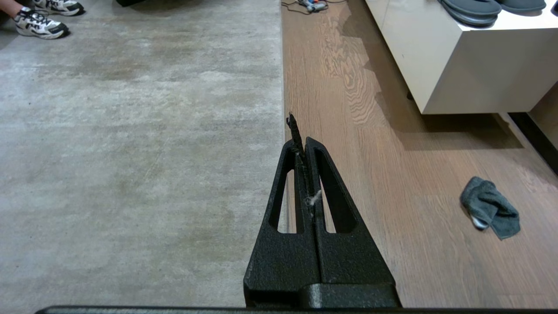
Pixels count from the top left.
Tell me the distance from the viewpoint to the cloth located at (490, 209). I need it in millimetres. About 827 millimetres.
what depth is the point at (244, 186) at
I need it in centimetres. About 91.5 centimetres.
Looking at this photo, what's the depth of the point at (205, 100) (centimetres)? About 119.0 centimetres.
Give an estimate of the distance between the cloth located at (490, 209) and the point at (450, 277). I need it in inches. About 10.0 inches.
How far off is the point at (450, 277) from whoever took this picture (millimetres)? About 739 millimetres.
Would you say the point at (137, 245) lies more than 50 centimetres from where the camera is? Yes.
